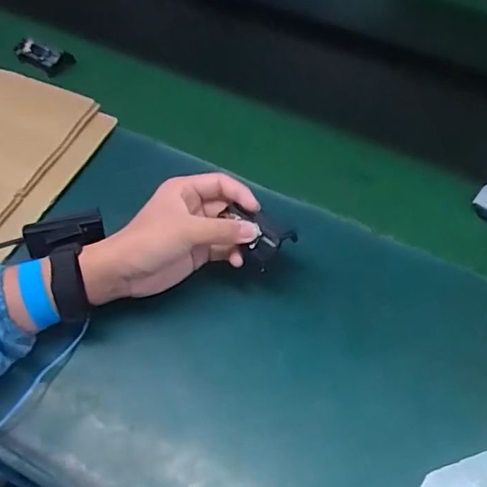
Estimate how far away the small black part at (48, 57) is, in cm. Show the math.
Endpoints: (17, 44), (72, 65)
Real size ≈ 8.1 cm
Size in the image = √((72 - 17)² + (65 - 44)²) = 59 px
Focal length ≈ 520 px
Depth = focal length · real size / size in the image = 520 · 8.1 / 59 = 71.4 cm
